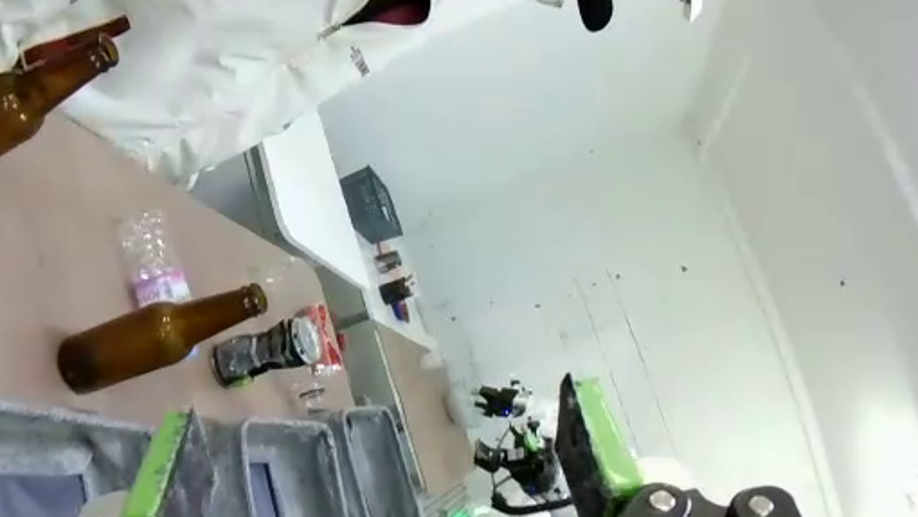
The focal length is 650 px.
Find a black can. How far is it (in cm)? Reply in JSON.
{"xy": [290, 343], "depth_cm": 74.6}
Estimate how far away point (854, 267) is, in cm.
214.0
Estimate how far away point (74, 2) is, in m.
0.680
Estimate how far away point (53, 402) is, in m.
0.489
